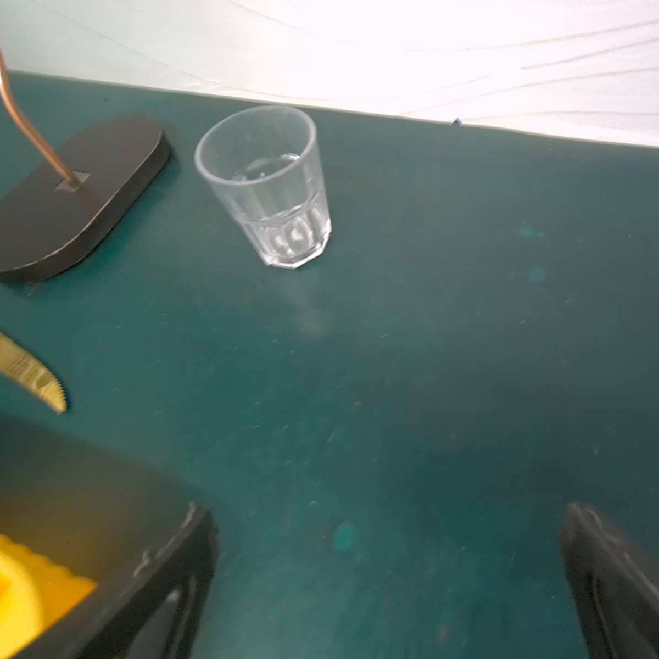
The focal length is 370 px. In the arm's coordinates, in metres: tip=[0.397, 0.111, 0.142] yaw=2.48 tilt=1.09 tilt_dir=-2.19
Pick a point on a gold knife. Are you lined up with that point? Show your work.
Gold knife: at (16, 364)
Spot straight below the gripper: (396, 579)
Offset right in the picture ≈ -0.301 m
Offset up in the picture ≈ 0.133 m
Picture right, in the arm's axes = (cos(yaw), sin(yaw)) = (cos(2.48), sin(2.48)) = (-0.789, 0.614)
Picture up, in the arm's axes = (-sin(yaw), cos(yaw)) = (-0.614, -0.789)
Move = offset right * picture right + offset up * picture up = -0.301 * (-0.789, 0.614) + 0.133 * (-0.614, -0.789) = (0.156, -0.290) m
Goal = tip + move = (0.397, 0.111) + (0.156, -0.290) = (0.553, -0.179) m
Length of the move = sqrt(0.156^2 + (-0.290)^2) = 0.329 m
Lined up (within 0.02 m)? 0.329 >= 0.02, so no
